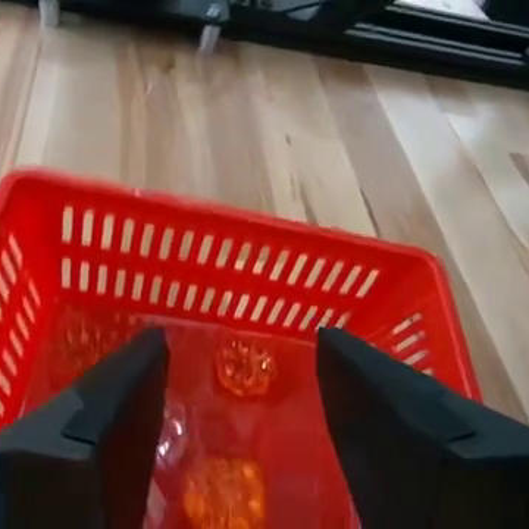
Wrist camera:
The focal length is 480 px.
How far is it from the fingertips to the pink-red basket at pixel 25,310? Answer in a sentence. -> That's about 9.0 cm.
